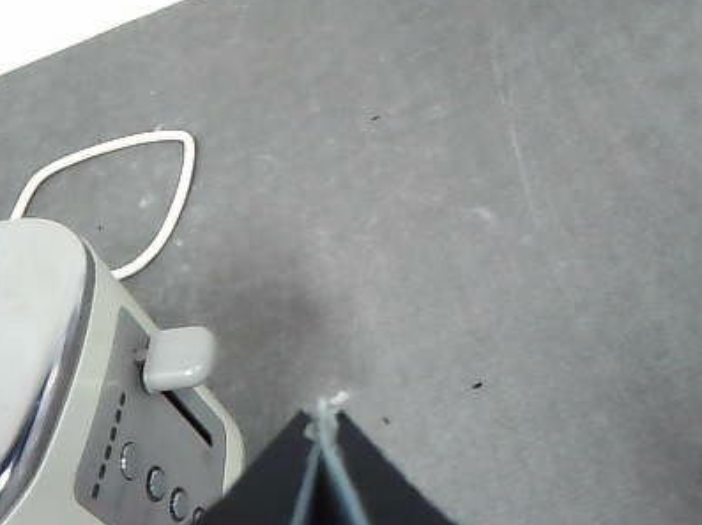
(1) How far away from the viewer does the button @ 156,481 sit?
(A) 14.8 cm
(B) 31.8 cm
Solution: B
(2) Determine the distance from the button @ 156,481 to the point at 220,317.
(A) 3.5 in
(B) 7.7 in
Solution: B
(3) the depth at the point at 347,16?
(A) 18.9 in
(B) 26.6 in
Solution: B
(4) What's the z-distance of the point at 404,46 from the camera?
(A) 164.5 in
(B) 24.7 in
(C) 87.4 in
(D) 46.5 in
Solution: B
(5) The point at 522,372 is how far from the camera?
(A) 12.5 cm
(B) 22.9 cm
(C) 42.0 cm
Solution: C
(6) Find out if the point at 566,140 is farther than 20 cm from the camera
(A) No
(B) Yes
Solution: B
